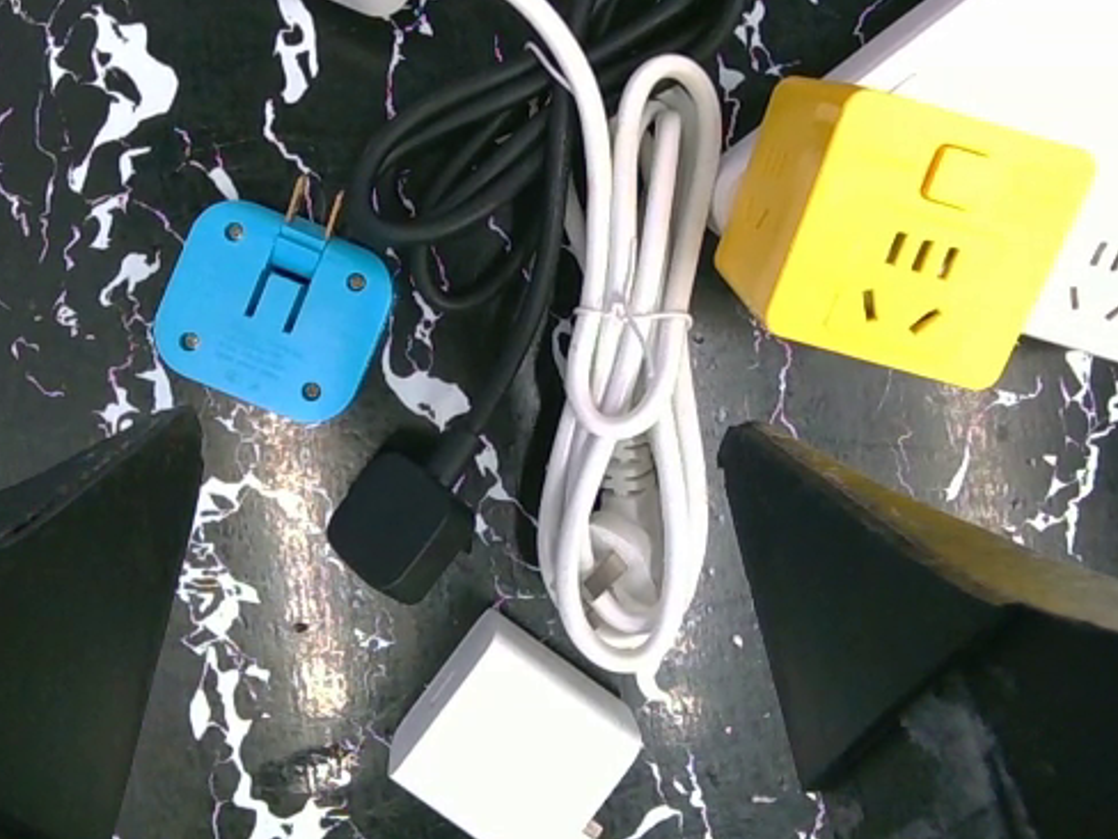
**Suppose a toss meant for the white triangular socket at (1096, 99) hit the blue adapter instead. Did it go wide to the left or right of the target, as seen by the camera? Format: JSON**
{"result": "left"}

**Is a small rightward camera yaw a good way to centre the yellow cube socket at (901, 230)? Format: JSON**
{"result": "yes"}

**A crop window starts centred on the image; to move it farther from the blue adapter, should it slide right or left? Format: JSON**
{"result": "right"}

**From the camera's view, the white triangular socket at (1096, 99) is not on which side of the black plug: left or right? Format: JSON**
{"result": "left"}

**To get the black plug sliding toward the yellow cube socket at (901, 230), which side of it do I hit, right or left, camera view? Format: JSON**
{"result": "left"}

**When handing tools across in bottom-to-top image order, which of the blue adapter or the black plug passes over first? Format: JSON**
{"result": "the black plug"}

